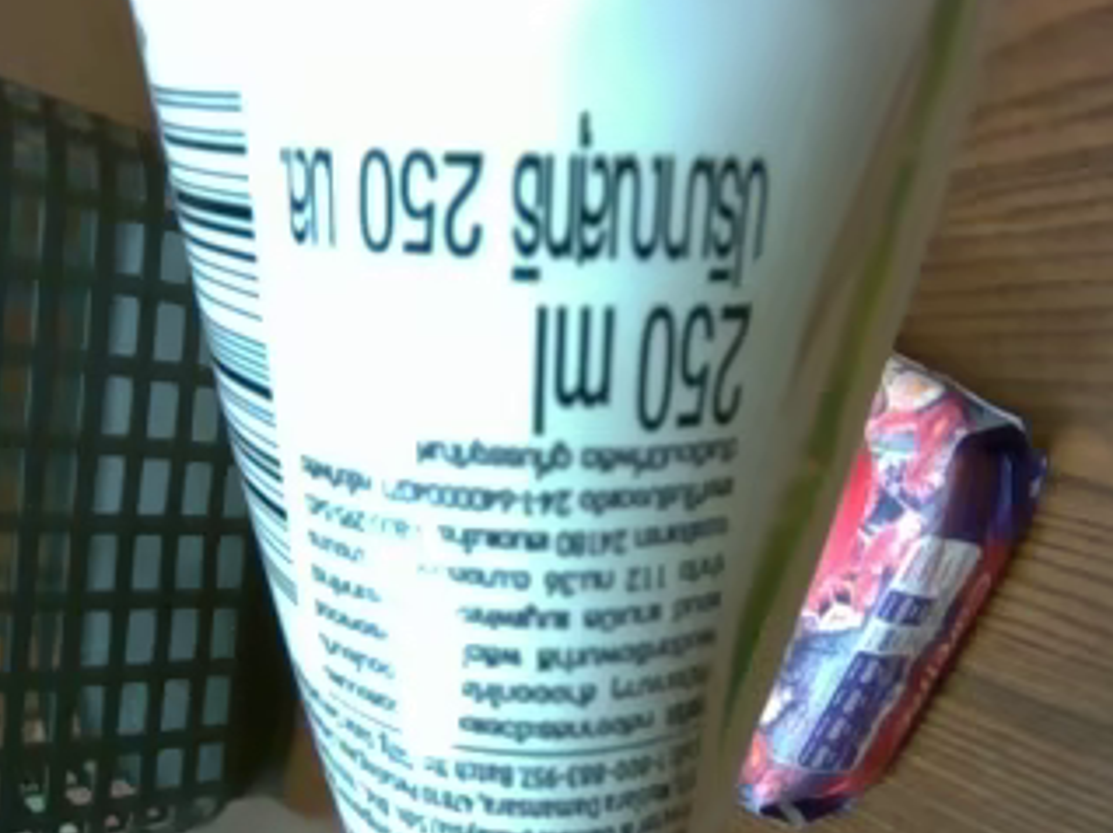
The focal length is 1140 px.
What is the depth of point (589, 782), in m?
0.062
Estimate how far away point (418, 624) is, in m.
0.060
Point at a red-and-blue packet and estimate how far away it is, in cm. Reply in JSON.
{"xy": [943, 481], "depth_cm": 27.9}
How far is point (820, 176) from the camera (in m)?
0.053
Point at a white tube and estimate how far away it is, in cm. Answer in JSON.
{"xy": [554, 166], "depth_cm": 4.9}
